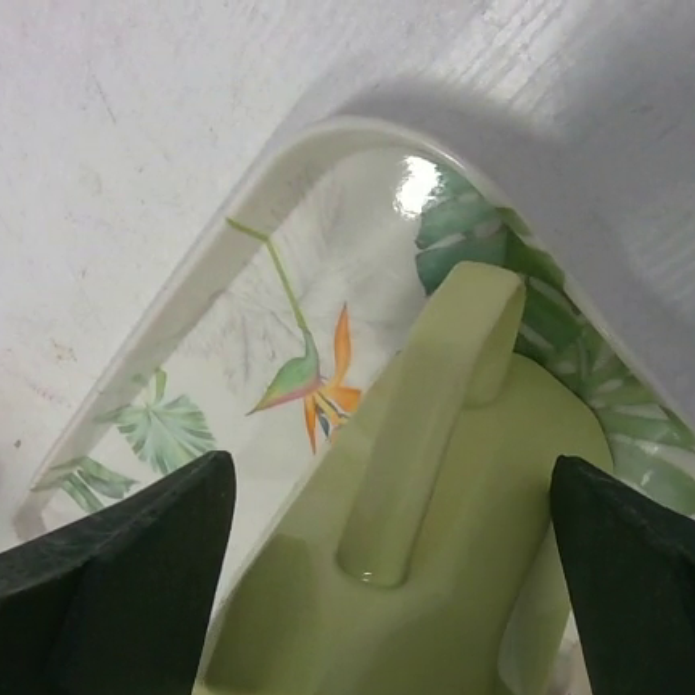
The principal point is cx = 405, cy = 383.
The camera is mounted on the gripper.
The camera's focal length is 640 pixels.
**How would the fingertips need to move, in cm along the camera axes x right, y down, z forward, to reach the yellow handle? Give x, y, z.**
1.4, -2.4, -1.9

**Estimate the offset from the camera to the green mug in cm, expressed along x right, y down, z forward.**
-0.4, 4.5, 11.2

